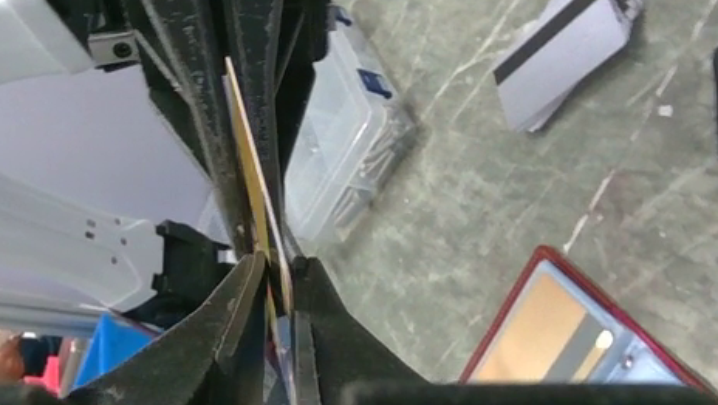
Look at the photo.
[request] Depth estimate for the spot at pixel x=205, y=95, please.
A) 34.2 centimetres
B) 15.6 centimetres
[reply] B
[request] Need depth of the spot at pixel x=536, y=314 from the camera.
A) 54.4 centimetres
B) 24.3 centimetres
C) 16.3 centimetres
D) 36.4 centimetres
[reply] D
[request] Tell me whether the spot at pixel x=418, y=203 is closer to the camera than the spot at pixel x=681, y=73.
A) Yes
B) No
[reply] B
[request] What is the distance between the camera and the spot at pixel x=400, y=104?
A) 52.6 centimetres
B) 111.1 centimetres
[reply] A
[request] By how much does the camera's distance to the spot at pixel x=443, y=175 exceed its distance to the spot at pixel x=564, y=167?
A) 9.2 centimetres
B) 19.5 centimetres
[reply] A
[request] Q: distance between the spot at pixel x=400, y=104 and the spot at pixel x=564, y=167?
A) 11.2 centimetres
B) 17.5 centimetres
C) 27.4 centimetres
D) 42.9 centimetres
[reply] B
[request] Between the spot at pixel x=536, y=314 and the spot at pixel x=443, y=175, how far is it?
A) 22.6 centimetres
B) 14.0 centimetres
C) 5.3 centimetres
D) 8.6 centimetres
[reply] B
